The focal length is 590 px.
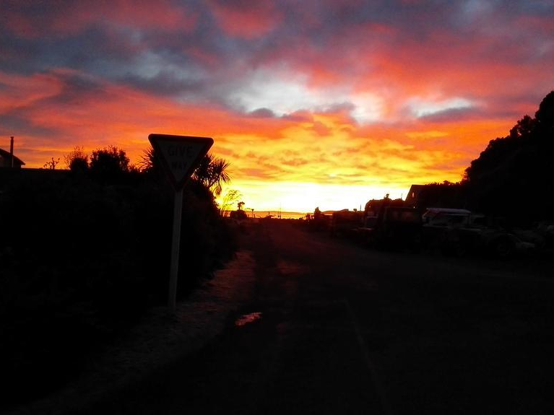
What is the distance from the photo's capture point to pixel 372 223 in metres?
40.9

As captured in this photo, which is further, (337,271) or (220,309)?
(337,271)

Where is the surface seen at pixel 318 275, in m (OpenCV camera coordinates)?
(1.26, 2.04, 17.63)

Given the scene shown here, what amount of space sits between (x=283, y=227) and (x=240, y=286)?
64793mm

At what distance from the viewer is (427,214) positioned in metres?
36.2

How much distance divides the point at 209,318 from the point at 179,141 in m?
3.14

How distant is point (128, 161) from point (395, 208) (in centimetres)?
1406

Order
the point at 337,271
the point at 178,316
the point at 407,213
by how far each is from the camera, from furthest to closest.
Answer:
1. the point at 407,213
2. the point at 337,271
3. the point at 178,316

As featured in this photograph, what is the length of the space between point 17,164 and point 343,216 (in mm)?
35504

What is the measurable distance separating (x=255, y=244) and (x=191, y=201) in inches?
944

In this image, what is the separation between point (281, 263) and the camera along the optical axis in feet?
72.8

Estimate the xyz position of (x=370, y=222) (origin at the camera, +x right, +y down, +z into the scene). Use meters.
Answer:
(6.63, 1.07, 41.20)

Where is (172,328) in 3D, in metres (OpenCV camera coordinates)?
(-1.60, 1.86, 9.09)

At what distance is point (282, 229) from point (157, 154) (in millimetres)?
62979

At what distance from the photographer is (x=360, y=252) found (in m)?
29.3

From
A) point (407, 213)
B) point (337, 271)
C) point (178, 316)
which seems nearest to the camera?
point (178, 316)

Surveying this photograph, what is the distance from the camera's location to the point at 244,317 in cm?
1057

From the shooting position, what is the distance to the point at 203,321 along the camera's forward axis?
32.9ft

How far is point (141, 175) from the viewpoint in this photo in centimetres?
2290

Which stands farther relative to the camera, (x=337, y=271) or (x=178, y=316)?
(x=337, y=271)

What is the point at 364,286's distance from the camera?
14807mm

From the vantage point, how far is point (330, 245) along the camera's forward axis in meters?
36.3
